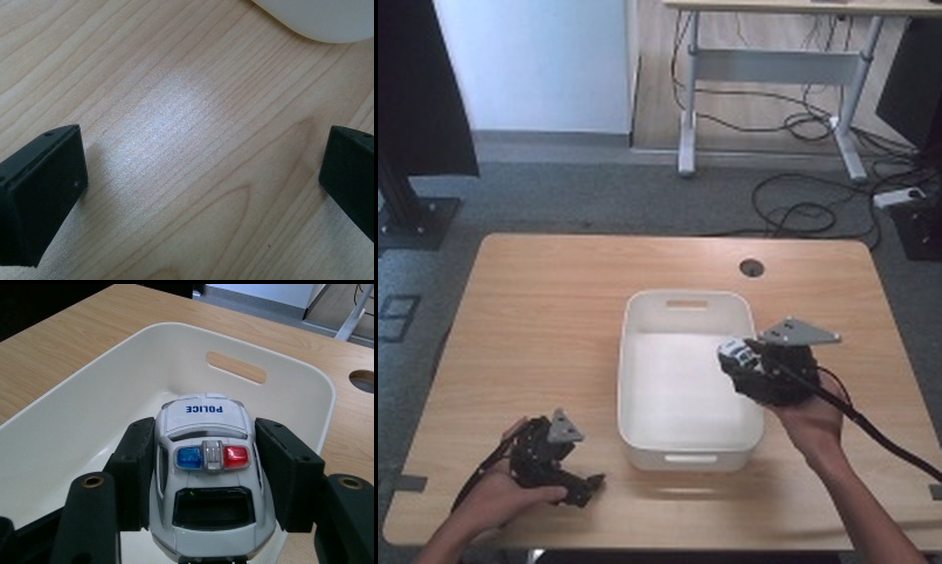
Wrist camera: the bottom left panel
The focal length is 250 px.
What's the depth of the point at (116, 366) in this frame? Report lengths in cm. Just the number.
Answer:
25.8
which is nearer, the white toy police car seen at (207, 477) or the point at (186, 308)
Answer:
white toy police car seen at (207, 477)
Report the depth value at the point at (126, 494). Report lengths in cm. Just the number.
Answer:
7.5
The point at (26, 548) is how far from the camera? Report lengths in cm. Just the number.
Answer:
6.2
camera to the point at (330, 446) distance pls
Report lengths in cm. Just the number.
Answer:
28.1
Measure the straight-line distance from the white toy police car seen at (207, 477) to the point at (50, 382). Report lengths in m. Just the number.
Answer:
0.353
